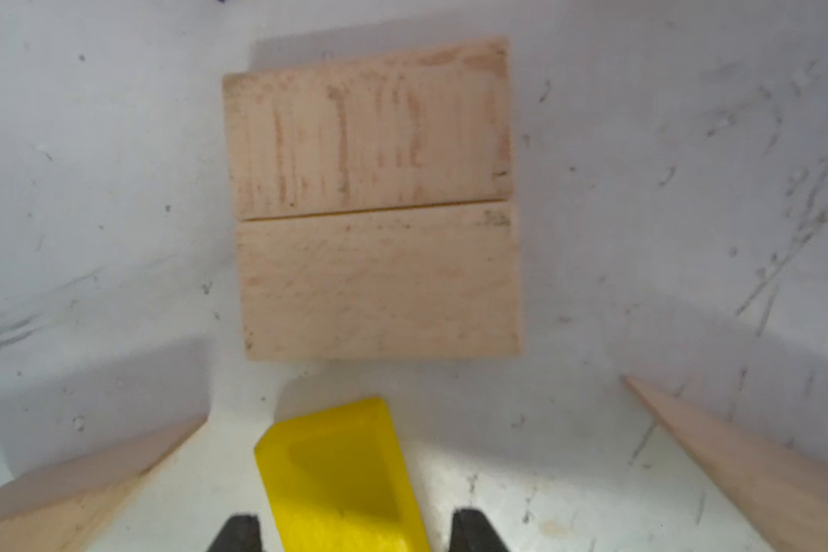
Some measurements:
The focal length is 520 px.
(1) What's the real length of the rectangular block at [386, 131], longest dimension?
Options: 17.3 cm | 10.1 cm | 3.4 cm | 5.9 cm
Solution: 5.9 cm
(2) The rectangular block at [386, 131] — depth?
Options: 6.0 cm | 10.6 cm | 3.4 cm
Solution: 10.6 cm
